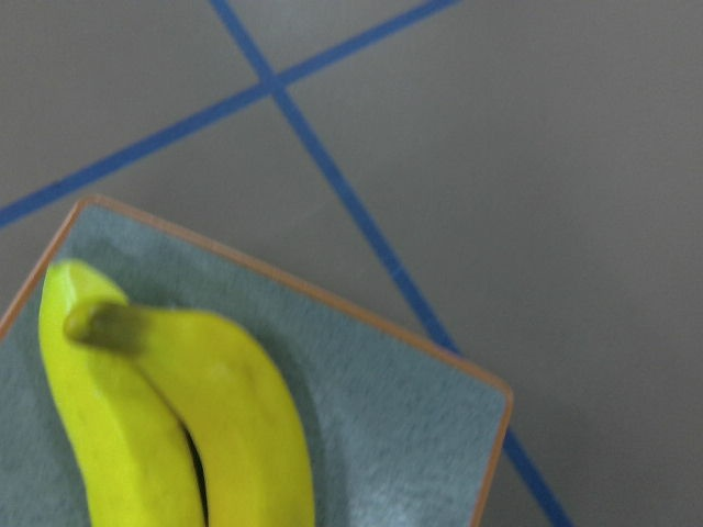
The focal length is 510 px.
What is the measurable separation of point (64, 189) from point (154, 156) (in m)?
0.051

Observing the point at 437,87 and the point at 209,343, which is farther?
the point at 437,87

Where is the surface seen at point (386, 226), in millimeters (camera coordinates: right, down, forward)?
(21, -23, 304)

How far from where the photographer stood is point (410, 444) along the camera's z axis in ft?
0.732

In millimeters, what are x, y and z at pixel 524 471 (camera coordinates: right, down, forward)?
(95, 114, 281)

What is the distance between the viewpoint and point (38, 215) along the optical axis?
0.904 ft

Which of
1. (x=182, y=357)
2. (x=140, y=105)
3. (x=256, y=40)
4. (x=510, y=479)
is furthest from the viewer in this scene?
(x=256, y=40)

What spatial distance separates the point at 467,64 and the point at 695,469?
28.7cm

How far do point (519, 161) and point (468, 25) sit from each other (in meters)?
0.104

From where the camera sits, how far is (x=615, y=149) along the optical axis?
34.3cm

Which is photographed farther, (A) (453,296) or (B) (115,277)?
(A) (453,296)

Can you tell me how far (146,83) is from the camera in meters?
0.304

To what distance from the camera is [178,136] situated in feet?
0.980

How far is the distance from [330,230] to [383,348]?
0.095 metres

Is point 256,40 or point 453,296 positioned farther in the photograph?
point 256,40

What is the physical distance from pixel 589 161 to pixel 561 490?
20.5 centimetres

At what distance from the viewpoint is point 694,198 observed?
0.343 metres

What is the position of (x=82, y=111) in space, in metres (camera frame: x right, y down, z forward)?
(-0.155, -0.089, 0.294)

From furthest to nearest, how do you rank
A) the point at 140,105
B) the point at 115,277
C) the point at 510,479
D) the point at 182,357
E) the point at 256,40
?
the point at 256,40
the point at 140,105
the point at 510,479
the point at 115,277
the point at 182,357

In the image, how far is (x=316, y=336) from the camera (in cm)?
23.0

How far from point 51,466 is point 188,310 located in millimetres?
82

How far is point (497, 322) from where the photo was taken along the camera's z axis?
30.0 cm

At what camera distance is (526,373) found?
0.295 metres
